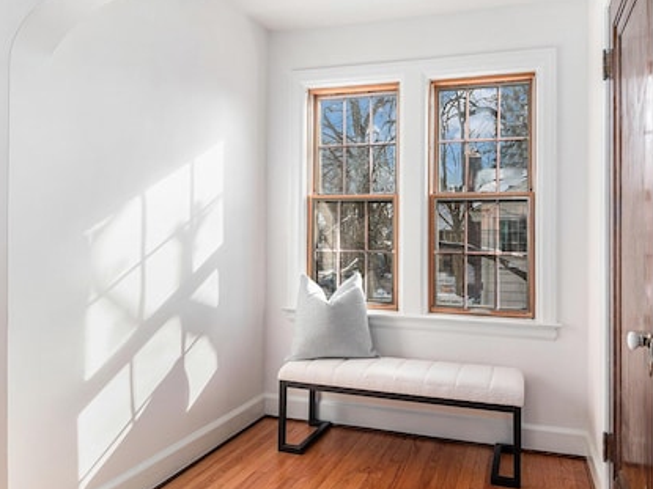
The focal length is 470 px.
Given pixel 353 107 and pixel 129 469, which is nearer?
pixel 129 469

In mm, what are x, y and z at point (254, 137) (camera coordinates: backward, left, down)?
(-3227, 464, -717)

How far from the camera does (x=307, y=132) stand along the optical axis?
10.9ft

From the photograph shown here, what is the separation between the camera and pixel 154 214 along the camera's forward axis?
244cm

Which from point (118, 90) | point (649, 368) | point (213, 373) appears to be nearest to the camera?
point (649, 368)

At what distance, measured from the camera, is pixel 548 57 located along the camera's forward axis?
8.58ft

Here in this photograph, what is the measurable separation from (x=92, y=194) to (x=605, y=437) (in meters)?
2.50

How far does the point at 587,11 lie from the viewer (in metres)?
2.55

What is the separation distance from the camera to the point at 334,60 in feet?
10.4

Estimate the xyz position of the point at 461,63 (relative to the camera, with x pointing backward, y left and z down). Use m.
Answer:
(-2.82, -0.85, -1.12)

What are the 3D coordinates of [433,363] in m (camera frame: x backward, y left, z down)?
(-2.69, -0.64, 0.71)

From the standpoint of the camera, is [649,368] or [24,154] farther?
[24,154]

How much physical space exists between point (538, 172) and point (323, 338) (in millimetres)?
1645

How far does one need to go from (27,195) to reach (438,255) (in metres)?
2.14

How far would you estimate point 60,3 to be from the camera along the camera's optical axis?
69.3 inches

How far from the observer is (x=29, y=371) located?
1880mm

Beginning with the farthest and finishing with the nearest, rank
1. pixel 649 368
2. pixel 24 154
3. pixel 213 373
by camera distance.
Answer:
pixel 213 373
pixel 24 154
pixel 649 368

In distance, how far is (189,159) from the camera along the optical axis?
2671 millimetres

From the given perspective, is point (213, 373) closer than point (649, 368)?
No

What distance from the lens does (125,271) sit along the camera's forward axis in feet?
7.47

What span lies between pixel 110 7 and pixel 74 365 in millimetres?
1547

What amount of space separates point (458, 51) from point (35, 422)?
9.35 ft

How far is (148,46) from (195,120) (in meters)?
0.44
